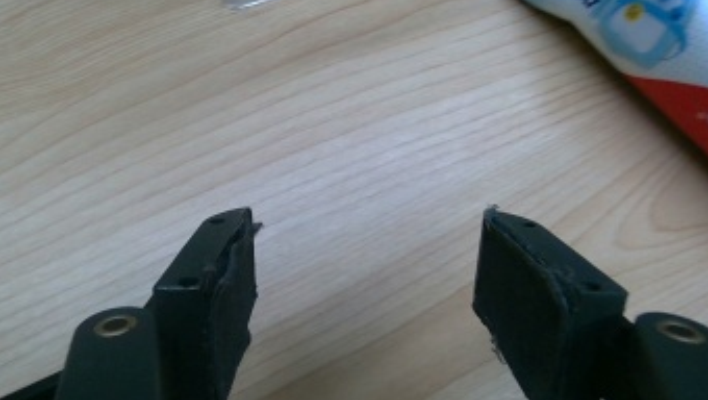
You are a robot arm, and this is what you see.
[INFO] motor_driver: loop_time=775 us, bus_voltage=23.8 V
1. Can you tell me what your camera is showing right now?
My two black gripper fingers are open over a light wood-look surface, with part of a white, blue and red package at the top right and a bit of something clear or shiny at the top edge.
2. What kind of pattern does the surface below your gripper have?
It has a pale wood-grain pattern with thin curving lines.
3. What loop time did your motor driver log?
The logged loop time was 775 us.
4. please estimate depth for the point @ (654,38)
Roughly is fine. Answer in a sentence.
From the viewpoint of this photo, the point @ (654,38) is 0.15 m away.
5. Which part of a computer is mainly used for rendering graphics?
The GPU
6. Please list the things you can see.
I can see two black gripper fingers, a wood-look surface, part of a colourful printed package, and the edge of a small clear or shiny item.
